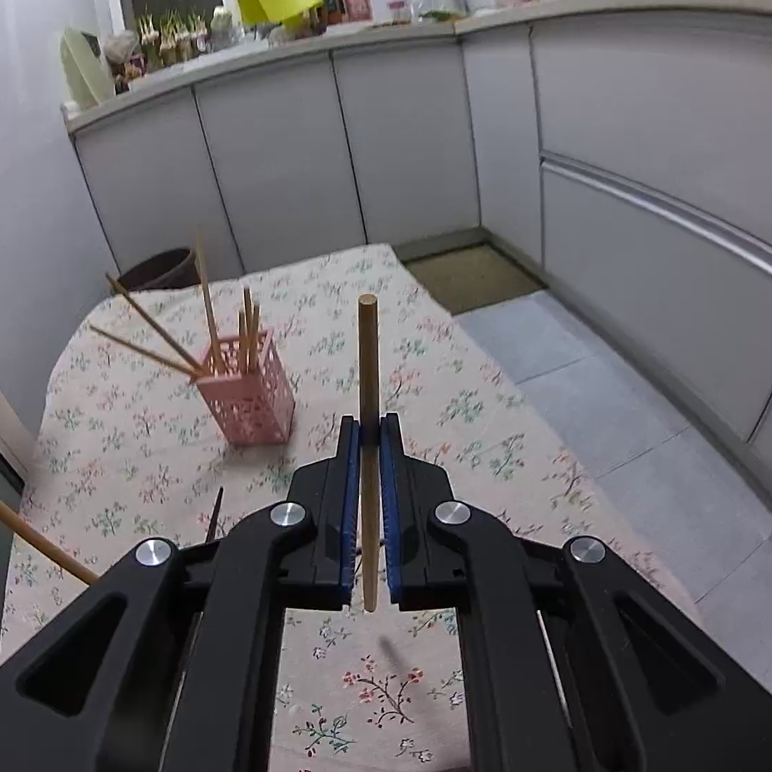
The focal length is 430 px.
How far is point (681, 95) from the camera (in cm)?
47.1
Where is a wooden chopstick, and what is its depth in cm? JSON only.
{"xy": [192, 375], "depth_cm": 39.0}
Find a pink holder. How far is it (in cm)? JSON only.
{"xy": [254, 407], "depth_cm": 40.8}
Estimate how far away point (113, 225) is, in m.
1.126
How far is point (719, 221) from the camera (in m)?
0.490
